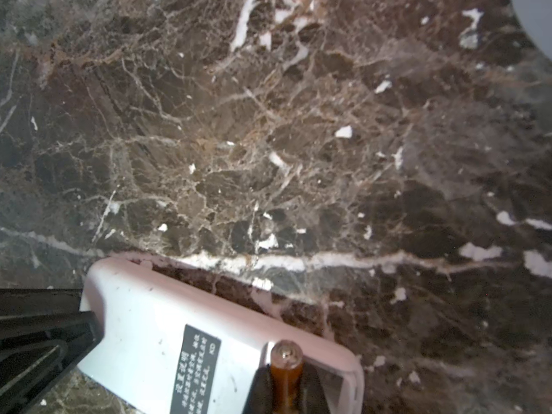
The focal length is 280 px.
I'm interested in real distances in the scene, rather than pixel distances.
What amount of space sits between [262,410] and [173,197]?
0.325 feet

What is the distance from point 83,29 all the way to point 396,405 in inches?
9.16

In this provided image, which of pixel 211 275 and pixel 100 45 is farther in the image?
pixel 100 45

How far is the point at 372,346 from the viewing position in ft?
0.34

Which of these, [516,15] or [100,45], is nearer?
[516,15]

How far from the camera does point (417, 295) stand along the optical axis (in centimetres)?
9.8

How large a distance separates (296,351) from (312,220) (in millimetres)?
48

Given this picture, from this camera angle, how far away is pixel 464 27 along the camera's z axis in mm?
96

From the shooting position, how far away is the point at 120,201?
0.15 m

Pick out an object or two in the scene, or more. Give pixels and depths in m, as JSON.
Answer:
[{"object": "remote control", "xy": [152, 335], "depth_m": 0.117}]

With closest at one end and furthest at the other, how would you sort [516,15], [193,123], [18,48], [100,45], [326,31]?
1. [516,15]
2. [326,31]
3. [193,123]
4. [100,45]
5. [18,48]

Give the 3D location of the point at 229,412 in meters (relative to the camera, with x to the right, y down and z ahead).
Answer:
(-0.017, 0.071, 0.102)

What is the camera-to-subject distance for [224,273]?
12.7cm

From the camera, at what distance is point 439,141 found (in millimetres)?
98

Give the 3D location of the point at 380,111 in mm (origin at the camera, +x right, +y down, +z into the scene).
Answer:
(39, -33, 105)

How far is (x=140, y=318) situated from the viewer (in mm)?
120

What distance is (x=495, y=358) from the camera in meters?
0.09

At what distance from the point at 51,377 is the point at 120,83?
0.13m
